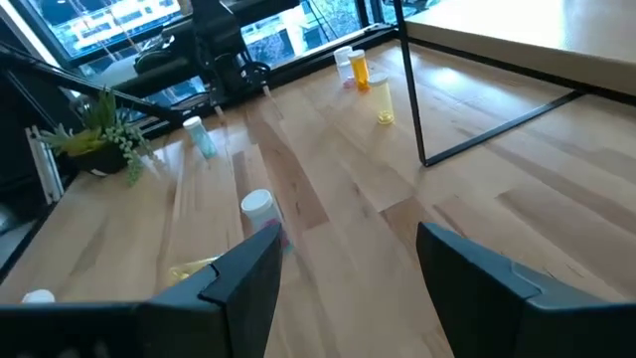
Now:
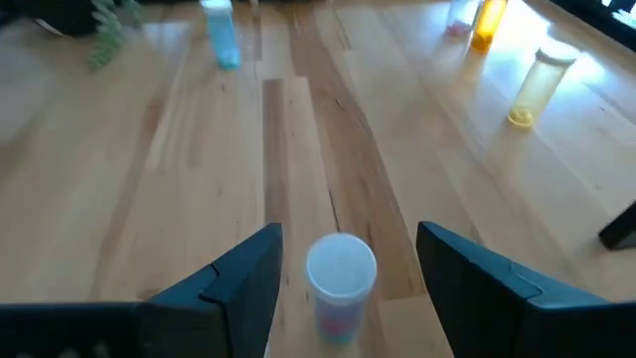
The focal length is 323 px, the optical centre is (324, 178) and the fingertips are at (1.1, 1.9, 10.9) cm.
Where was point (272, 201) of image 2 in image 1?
[244, 214]
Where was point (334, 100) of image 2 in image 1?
[275, 151]
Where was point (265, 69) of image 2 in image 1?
[233, 148]
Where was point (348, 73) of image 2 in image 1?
[282, 132]
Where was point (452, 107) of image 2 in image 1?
[345, 129]
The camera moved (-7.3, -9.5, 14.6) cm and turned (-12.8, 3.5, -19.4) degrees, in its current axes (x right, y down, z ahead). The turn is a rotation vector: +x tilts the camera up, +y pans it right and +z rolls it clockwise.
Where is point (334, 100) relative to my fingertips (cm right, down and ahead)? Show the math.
Same point in image 1: (275, 151)
Lens distortion: small
Corrected for the turn = (275, 151) rotated by (12.8, -3.5, 19.4) degrees = (277, 57)
Shift in x = 277 - 334 = -57 px
Pixels from centre = 277 - 324 = -47 px
Depth = (focal length * move right - pixels from centre * move ahead) / shift = (323 * (-7.3) - (-47) * 14.6) / (-57) = (-2357.9 - (-686.2)) / (-57) = -1671.7 / (-57) = 29.3 cm
Right of the camera = (x - centre x) * depth / focal length = (334 - 324) * 29.3 / 323 = 0.9 cm
Down from the camera = (y - centre y) * depth / focal length = (100 - 178) * 29.3 / 323 = -7.1 cm
Offset = (right, down, depth) - fingertips = (0.9, -7.1, 29.3) - (1.1, 1.9, 10.9) = (-0.2, -9.0, 18.4) cm
Between the fingers? no
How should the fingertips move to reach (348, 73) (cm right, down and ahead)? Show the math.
Same point in image 1: (282, 132)
Lens distortion: small
Corrected for the turn = (282, 132) rotated by (12.8, -3.5, 19.4) degrees = (290, 39)
Shift in x = 290 - 348 = -58 px
Pixels from centre = 290 - 324 = -34 px
Depth = (focal length * move right - pixels from centre * move ahead) / shift = (323 * (-7.3) - (-34) * 14.6) / (-58) = (-2357.9 - (-496.4)) / (-58) = -1861.5 / (-58) = 32.1 cm
Right of the camera = (x - centre x) * depth / focal length = (348 - 324) * 32.1 / 323 = 2.4 cm
Down from the camera = (y - centre y) * depth / focal length = (73 - 178) * 32.1 / 323 = -10.4 cm
Offset = (right, down, depth) - fingertips = (2.4, -10.4, 32.1) - (1.1, 1.9, 10.9) = (1.3, -12.3, 21.2) cm
Between the fingers? no
